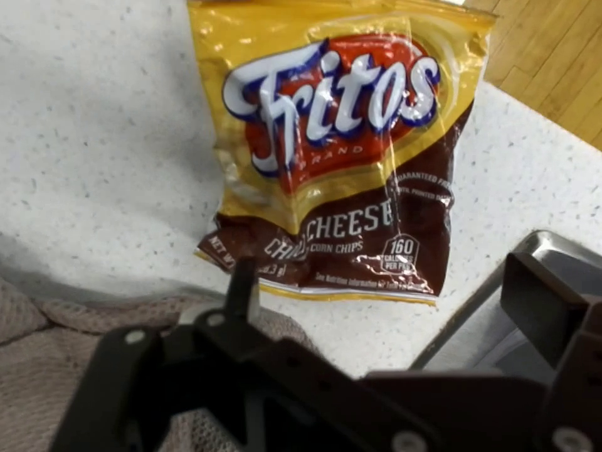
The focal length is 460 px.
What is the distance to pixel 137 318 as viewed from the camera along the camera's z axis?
21.0cm

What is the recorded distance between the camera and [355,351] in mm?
272

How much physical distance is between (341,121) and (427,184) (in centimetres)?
4.9

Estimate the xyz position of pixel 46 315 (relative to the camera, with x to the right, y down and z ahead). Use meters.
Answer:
(-0.118, 0.041, 0.211)

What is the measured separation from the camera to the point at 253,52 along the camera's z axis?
0.170 m

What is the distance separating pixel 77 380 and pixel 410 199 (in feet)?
0.557

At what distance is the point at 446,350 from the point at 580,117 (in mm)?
1014

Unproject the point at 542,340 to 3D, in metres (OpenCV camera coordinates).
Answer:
(0.072, 0.034, 0.137)

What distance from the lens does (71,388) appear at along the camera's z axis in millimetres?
203

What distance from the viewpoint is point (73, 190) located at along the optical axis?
21.2 cm

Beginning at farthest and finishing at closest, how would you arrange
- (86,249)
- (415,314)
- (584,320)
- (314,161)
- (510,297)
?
(415,314) > (86,249) > (314,161) > (510,297) > (584,320)

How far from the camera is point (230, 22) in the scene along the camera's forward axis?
0.169m

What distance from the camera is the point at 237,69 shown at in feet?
0.559

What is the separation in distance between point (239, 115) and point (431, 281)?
0.403 ft

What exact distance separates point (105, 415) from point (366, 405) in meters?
0.048

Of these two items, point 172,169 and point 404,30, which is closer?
point 404,30

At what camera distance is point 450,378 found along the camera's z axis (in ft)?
0.321

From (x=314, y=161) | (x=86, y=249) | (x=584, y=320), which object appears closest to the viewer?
(x=584, y=320)

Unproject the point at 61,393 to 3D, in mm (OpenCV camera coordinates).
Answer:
(-105, 73, 200)

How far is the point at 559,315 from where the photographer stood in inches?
5.10

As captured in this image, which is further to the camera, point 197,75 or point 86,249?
point 86,249

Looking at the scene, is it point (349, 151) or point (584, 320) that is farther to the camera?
point (349, 151)
